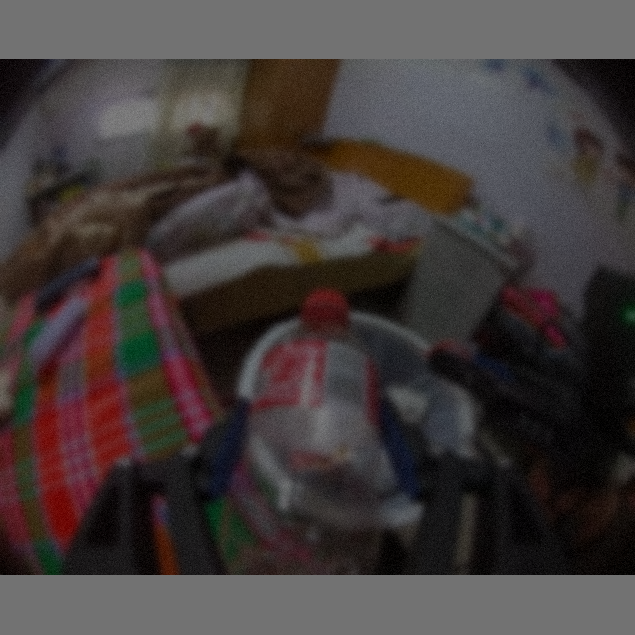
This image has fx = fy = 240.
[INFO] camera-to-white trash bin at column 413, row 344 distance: 0.289 meters
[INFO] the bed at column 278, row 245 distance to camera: 0.661 meters
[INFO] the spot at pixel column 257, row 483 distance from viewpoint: 0.076 meters
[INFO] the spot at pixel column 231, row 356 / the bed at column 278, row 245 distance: 0.377 meters
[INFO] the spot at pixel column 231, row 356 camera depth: 0.763 meters
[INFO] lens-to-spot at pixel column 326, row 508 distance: 0.067 meters
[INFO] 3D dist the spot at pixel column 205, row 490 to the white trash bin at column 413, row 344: 0.280 meters
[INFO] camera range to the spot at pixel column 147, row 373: 0.191 meters
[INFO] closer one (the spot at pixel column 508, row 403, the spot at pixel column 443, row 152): The spot at pixel column 508, row 403
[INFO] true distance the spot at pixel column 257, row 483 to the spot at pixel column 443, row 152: 1.617 meters
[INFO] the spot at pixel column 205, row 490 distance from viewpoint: 0.060 meters
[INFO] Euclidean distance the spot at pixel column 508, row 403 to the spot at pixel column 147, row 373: 0.271 meters
